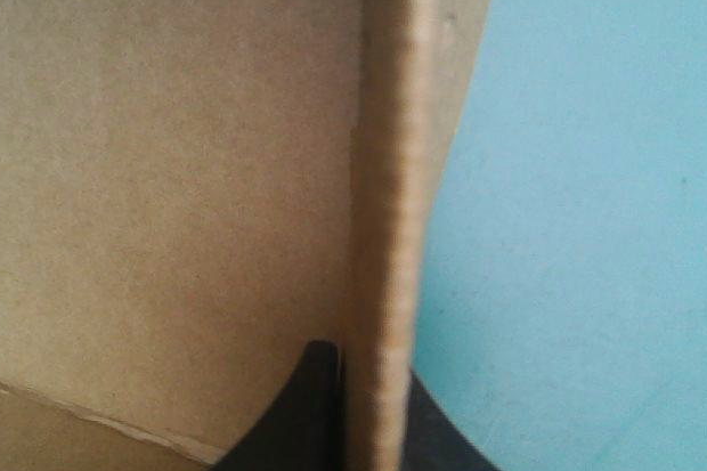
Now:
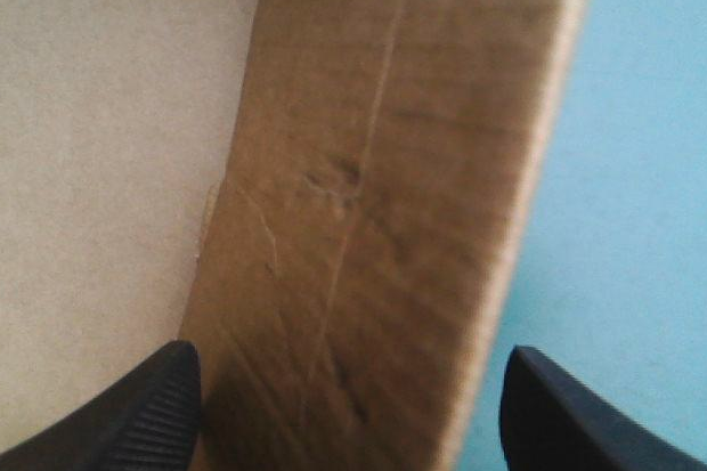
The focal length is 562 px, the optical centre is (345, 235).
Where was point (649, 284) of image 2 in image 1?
[633, 270]
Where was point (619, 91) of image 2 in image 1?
[604, 138]
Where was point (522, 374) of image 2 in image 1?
on the gripper
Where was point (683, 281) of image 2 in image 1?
[658, 267]
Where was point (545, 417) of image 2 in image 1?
on the gripper
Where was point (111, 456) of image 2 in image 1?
on the gripper
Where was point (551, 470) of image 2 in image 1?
on the gripper
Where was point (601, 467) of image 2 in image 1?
on the gripper
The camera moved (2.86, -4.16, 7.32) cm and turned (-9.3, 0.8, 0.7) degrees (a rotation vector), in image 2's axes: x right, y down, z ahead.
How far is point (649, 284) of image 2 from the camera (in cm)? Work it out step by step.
Same point in image 1: (633, 270)
Lens distortion: small
Corrected for the turn = (633, 270) rotated by (9.3, -0.8, -0.7) degrees = (624, 175)
Shift in y = 175 - 284 = -109 px
Pixels from centre = 175 - 235 = -60 px
Depth = (focal length * move down - pixels from centre * move ahead) / shift = (562 * (-4.16) - (-60) * 7.32) / (-109) = (-2337.92 - (-439.2)) / (-109) = -1898.72 / (-109) = 17.4 cm
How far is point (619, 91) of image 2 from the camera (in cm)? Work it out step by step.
Same point in image 1: (604, 138)
Lens distortion: small
Corrected for the turn = (604, 138) rotated by (9.3, -0.8, -0.7) degrees = (604, 38)
Shift in y = 38 - 91 = -53 px
Pixels from centre = 38 - 235 = -197 px
Depth = (focal length * move down - pixels from centre * move ahead) / shift = (562 * (-4.16) - (-197) * 7.32) / (-53) = (-2337.92 - (-1442.04)) / (-53) = -895.88 / (-53) = 16.9 cm
